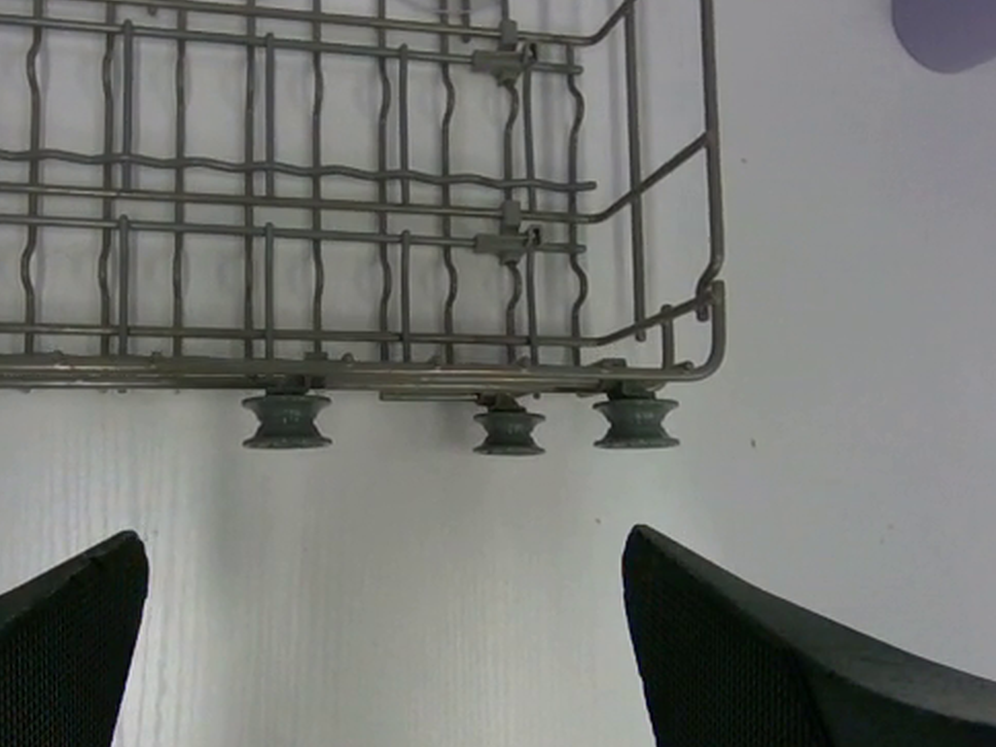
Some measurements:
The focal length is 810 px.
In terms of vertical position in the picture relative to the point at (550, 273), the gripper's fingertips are further down.
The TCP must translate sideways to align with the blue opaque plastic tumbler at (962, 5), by 269 mm right.
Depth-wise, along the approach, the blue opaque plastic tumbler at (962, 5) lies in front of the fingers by 312 mm.
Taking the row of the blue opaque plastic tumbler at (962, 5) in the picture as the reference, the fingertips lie below it.
